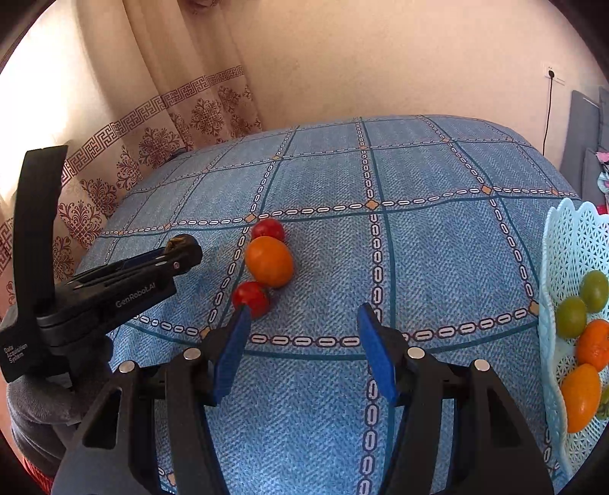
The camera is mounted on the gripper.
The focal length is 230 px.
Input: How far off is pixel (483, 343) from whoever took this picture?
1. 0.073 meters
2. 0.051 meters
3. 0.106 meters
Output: 3
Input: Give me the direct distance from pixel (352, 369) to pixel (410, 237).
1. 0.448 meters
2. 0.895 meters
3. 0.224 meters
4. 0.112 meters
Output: 4
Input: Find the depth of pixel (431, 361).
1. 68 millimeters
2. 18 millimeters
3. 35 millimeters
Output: 1
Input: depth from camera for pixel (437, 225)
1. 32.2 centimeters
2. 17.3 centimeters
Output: 2
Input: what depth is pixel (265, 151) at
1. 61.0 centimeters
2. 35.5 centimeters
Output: 2
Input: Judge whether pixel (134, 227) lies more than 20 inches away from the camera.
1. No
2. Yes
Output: 1
